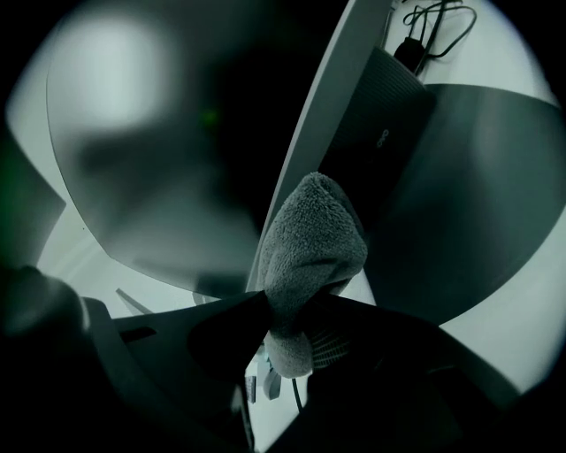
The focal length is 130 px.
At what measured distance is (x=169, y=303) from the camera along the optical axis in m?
1.04

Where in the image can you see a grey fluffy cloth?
[309,247]

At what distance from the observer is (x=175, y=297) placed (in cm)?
111.9

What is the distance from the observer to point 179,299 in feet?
3.71

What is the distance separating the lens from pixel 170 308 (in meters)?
1.00

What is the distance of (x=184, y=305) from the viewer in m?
1.10
